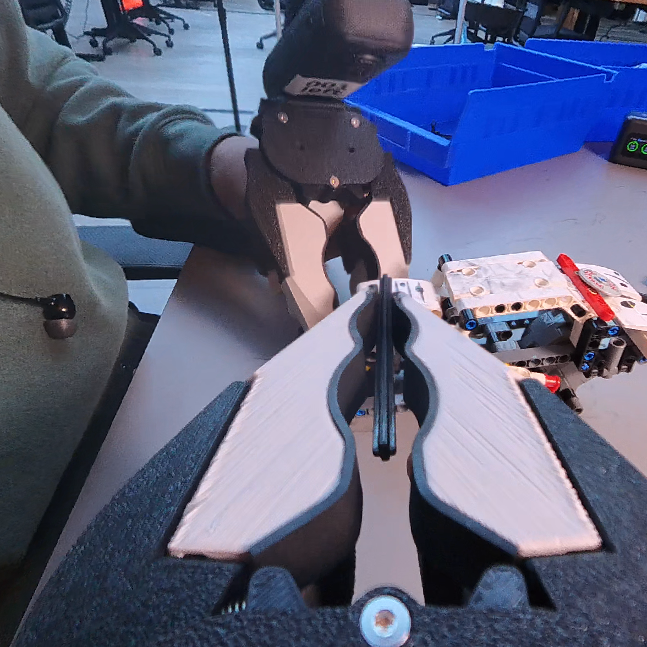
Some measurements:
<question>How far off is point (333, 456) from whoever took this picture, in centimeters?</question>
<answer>7.8 cm.</answer>
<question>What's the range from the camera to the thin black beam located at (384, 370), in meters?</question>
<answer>0.119 m.</answer>
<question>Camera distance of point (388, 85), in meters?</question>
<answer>0.604 m.</answer>
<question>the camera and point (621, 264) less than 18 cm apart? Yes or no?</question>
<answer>No.</answer>
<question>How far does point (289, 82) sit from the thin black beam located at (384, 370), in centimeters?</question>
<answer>18.7 cm.</answer>
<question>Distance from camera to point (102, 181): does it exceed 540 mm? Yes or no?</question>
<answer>No.</answer>
